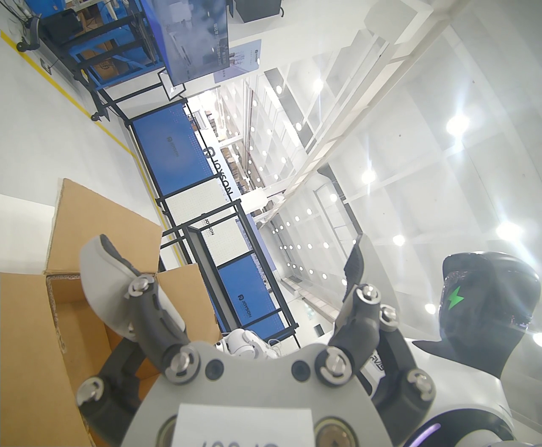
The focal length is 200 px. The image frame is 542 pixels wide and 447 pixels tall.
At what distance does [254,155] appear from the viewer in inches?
238.62

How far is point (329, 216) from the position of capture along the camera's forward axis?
5.826 meters

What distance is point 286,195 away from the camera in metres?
6.241

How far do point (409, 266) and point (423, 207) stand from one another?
4.311ft

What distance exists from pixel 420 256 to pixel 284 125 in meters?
4.491

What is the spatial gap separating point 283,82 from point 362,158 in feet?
8.638

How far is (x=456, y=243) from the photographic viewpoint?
12.621 feet

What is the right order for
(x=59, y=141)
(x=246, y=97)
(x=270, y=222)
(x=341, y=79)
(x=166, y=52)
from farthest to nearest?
(x=270, y=222) > (x=246, y=97) > (x=341, y=79) > (x=166, y=52) > (x=59, y=141)

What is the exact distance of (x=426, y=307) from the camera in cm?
415.9

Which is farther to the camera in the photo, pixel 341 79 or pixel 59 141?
pixel 341 79

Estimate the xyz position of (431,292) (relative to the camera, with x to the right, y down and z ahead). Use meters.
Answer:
(3.612, 1.358, 4.056)

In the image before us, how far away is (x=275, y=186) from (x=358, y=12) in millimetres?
3948

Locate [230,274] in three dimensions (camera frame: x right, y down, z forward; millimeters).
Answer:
(-449, 735, 3192)

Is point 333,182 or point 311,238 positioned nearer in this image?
point 333,182

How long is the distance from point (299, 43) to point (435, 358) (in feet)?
15.216

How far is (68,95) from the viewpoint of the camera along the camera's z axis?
1827mm

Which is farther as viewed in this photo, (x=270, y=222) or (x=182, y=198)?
(x=270, y=222)

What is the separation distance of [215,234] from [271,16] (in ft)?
11.563

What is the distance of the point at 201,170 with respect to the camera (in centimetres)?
336.8

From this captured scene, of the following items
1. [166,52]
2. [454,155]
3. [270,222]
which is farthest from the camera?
[270,222]

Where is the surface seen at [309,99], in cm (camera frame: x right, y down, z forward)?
(118.9, -302.2, 470.5)

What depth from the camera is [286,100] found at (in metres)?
5.005

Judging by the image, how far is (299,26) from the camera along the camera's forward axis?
3057 millimetres
